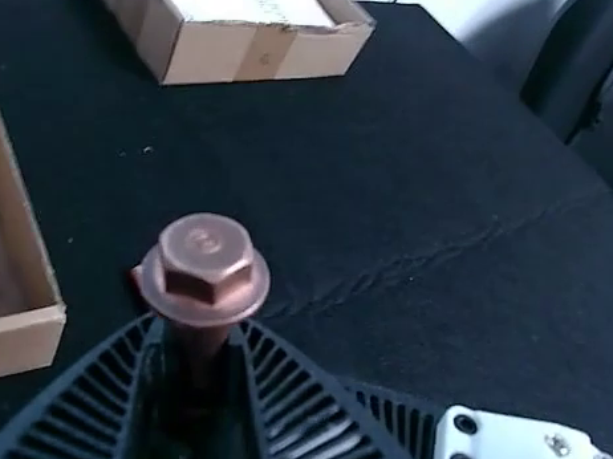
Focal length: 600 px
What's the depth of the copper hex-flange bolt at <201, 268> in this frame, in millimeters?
Around 96mm.
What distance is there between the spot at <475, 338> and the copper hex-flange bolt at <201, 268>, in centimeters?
Straight line: 36.0cm.
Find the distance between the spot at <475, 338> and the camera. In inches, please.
Somewhere near 16.7in.
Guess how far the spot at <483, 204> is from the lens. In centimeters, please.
Estimated at 52.4cm.
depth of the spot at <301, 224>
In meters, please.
Depth: 0.421m.
